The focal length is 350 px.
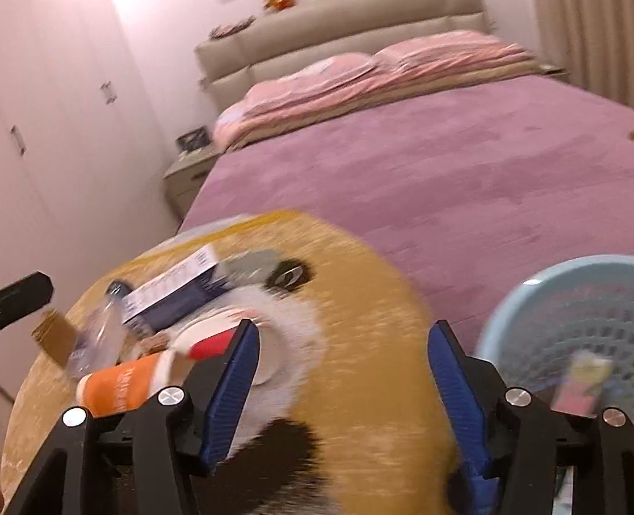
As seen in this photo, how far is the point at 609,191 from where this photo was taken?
1.830 feet

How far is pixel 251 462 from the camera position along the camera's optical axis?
0.218 meters

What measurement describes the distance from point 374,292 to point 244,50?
2.063 meters

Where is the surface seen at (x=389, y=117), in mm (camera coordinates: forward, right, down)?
(1310, 286, -564)

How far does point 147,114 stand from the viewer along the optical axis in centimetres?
211.1

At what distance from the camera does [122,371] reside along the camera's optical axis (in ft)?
0.872

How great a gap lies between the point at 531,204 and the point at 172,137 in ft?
7.923

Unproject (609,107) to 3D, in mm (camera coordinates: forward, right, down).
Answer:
(871, 1081, -558)

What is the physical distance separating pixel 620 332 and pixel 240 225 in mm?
505

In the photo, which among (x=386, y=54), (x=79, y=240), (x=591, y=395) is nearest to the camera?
(x=591, y=395)

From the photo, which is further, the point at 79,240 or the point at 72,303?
the point at 79,240

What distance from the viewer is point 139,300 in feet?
1.179

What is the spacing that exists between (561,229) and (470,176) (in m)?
0.294

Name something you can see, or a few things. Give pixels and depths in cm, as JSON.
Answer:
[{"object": "basket", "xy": [625, 284], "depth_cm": 24.8}, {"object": "purple bed", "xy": [461, 171], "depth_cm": 80.5}]

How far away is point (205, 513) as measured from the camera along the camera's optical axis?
192 millimetres

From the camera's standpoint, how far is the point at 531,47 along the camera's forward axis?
188.9 centimetres

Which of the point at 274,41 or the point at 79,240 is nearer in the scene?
the point at 79,240

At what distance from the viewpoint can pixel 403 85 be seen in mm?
1450
